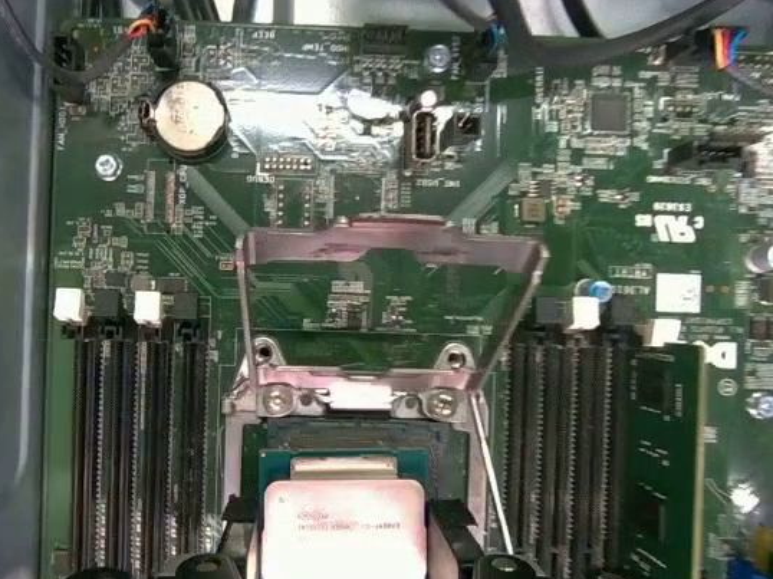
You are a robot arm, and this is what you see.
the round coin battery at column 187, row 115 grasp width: 2.5 cm
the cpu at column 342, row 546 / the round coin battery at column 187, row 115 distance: 12.3 cm
